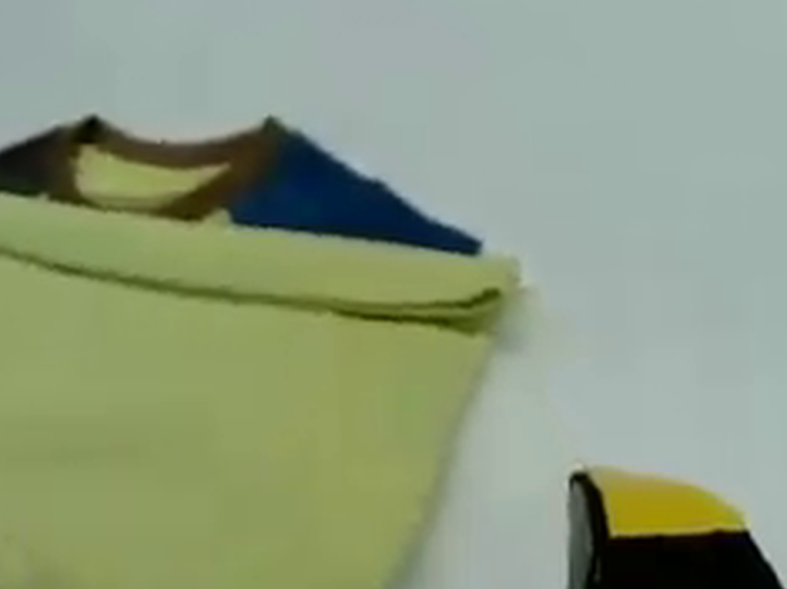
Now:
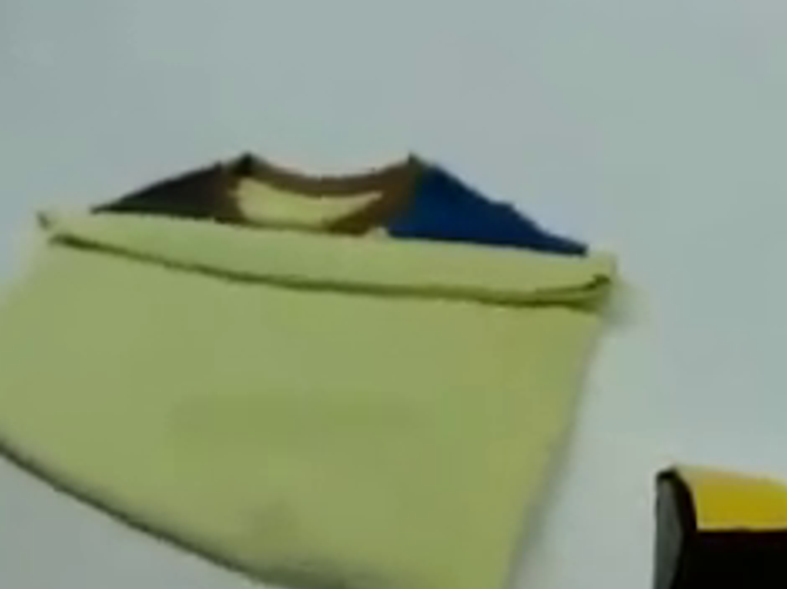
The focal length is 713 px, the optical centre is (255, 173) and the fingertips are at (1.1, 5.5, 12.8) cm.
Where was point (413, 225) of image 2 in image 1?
[262, 210]
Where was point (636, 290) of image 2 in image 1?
[536, 301]
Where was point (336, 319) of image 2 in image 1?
[177, 327]
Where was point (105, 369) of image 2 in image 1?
out of view
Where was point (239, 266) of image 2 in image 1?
[72, 256]
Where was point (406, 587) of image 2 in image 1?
out of view
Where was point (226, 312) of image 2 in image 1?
[61, 313]
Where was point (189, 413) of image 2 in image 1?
[14, 435]
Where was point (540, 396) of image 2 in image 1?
[409, 437]
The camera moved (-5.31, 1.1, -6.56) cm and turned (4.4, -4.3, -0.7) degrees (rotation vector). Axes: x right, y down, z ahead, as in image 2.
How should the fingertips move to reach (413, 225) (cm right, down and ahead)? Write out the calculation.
Same point in image 1: (262, 210)
Lens distortion: small
Without the rotation = (262, 210) rotated by (-4.4, 4.3, 0.7) degrees = (315, 266)
Parallax in x = 315 - 413 = -98 px
Pixels from centre = 315 - 255 = 60 px
Depth = (focal length · move right - pixels from centre · move ahead) / parallax = (713 · (-5.31) - 60 · (-6.56)) / (-98) = (-3786.03 - (-393.6)) / (-98) = -3392.43 / (-98) = 34.6 cm
Right of the camera = (x - centre x) · depth / focal length = (413 - 255) · 34.6 / 713 = 7.7 cm
Down from the camera = (y - centre y) · depth / focal length = (225 - 173) · 34.6 / 713 = 2.5 cm
Offset = (right, down, depth) - fingertips = (7.7, 2.5, 34.6) - (1.1, 5.5, 12.8) = (6.6, -3.0, 21.8) cm
Between the fingers? no
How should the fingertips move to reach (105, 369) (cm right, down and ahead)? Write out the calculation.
Same point in image 1: out of view, so can't triangulate
Depth ≈ 36.7 cm
Right of the camera ≈ -8.1 cm
Down from the camera ≈ 10.6 cm
Offset = (right, down, depth) - fingertips = (-8.1, 10.6, 36.7) - (1.1, 5.5, 12.8) = (-9.2, 5.1, 23.9) cm
Between the fingers? no
